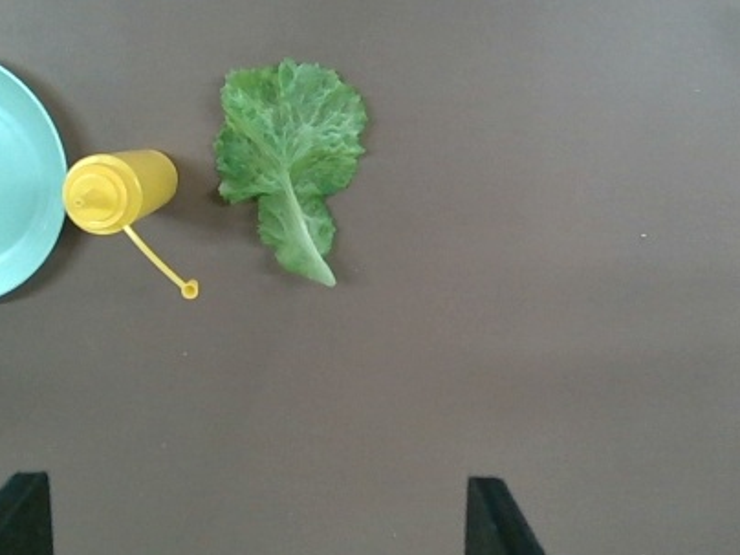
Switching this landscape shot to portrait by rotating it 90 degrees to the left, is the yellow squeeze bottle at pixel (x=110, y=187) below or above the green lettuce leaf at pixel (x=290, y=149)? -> Below.
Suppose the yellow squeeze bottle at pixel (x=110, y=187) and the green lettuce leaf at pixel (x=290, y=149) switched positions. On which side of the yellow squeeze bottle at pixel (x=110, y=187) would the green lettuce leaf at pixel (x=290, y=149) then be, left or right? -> Left.
